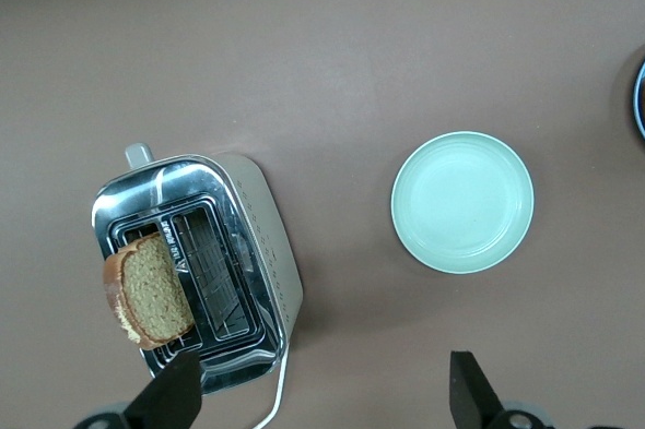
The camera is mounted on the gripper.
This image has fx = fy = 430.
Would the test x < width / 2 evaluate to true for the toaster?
Yes.
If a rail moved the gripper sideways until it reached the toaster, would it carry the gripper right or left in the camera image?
Left.
